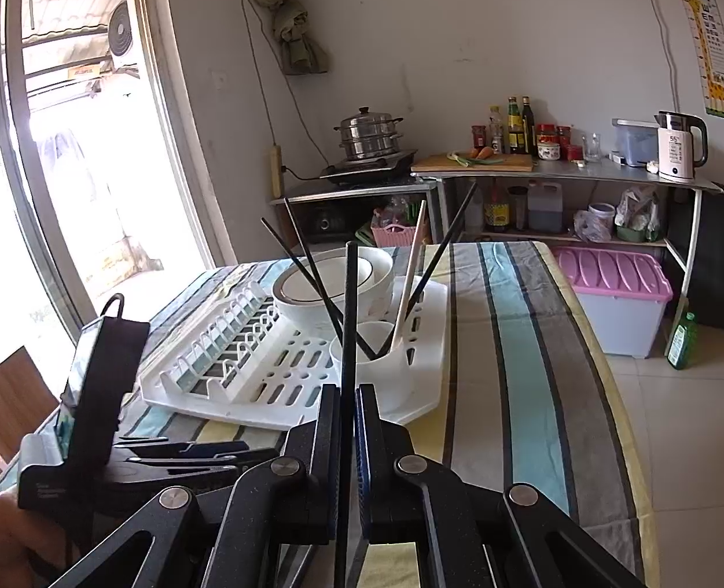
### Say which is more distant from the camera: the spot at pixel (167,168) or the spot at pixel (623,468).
the spot at pixel (167,168)

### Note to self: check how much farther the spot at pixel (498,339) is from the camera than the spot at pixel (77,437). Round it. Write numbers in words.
twenty-eight centimetres

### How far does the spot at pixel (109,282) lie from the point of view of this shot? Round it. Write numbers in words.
two hundred ninety-eight centimetres

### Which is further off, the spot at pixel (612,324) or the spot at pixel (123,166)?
the spot at pixel (123,166)

